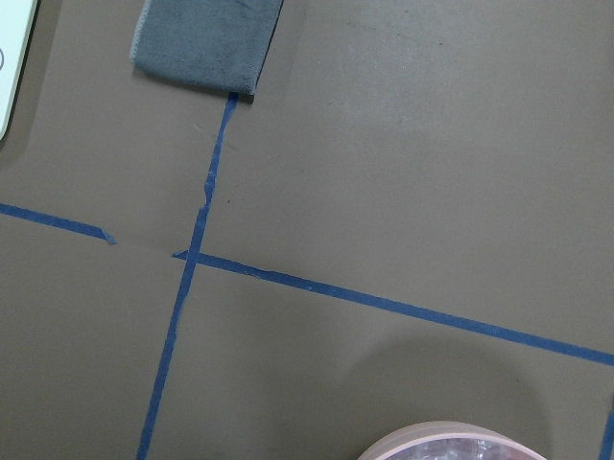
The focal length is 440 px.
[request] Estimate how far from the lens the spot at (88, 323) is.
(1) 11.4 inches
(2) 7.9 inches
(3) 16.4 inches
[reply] (3)
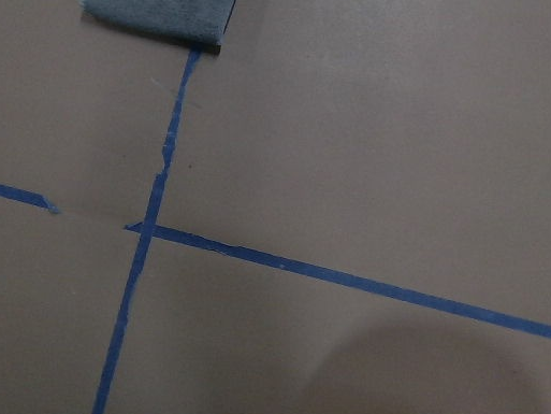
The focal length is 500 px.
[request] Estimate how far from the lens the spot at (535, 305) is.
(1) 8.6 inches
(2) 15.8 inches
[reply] (2)
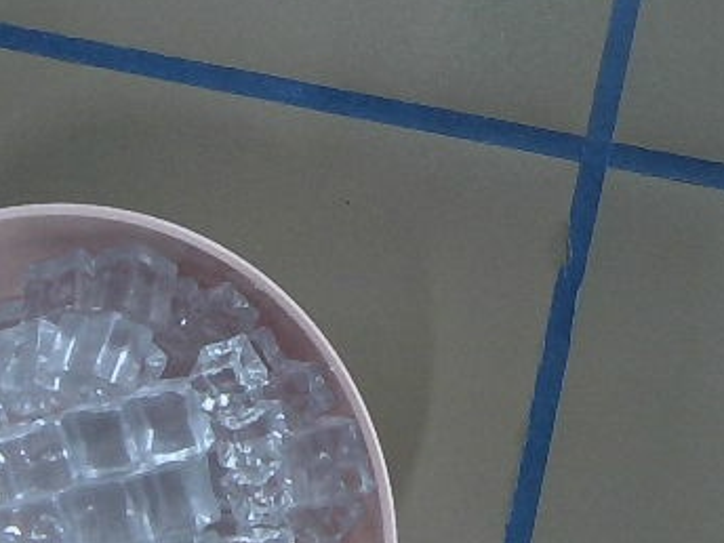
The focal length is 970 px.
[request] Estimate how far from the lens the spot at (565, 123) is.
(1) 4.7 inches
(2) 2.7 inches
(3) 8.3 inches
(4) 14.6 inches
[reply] (4)
